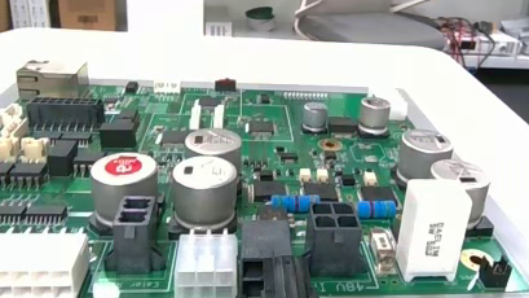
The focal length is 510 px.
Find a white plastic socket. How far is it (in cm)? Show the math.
Pixel: (210, 266)
Edge pixels: (176, 266), (236, 266)
Size in the image = 236 − 176 = 60 px
True size ≈ 1.4 cm
Depth = focal length × true size ÷ size in the image = 510 × 1.4 ÷ 60 = 11.9 cm
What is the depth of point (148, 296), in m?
0.121
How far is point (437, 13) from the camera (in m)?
3.035
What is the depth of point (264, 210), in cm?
15.1
